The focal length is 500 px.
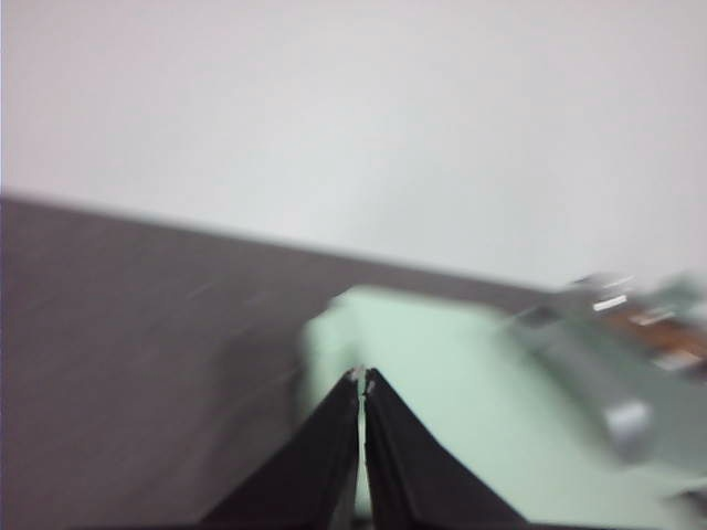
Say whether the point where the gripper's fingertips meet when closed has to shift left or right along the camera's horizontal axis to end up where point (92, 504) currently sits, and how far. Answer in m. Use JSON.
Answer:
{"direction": "left", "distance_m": 0.160}

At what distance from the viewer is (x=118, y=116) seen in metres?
0.633

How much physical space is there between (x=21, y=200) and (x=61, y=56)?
18.9 centimetres

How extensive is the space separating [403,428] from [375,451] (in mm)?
10

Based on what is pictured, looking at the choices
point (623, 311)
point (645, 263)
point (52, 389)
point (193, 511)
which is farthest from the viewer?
point (645, 263)

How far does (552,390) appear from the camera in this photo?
345 mm

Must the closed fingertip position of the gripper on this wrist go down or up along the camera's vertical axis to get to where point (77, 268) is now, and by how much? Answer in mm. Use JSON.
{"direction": "up", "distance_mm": 26}

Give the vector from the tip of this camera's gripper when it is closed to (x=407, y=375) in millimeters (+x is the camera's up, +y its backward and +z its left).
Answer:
(-47, -225, -30)

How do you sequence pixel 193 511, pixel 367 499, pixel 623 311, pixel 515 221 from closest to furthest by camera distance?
pixel 367 499 < pixel 193 511 < pixel 623 311 < pixel 515 221

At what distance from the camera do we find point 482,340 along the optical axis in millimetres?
434

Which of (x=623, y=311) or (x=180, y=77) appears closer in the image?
(x=623, y=311)

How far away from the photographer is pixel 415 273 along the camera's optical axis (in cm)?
79.8

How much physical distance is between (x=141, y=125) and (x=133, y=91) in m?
0.042

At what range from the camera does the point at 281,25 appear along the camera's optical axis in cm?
63.5

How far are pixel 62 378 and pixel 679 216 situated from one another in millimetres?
972

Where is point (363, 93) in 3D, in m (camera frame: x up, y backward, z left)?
(0.237, -0.689, -0.003)

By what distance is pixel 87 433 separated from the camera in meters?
0.343

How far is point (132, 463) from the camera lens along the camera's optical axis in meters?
0.331

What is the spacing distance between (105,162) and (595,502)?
2.125 feet

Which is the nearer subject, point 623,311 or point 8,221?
point 623,311

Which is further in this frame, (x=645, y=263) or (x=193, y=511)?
(x=645, y=263)

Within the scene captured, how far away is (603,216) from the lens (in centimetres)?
86.8

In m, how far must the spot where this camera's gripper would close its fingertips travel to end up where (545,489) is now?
0.200

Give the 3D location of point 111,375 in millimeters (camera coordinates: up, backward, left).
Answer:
(-88, -401, 199)

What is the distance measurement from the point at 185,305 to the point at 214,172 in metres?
0.231

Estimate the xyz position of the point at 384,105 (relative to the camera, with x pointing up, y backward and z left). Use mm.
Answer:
(224, -702, -32)

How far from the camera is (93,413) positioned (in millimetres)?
361
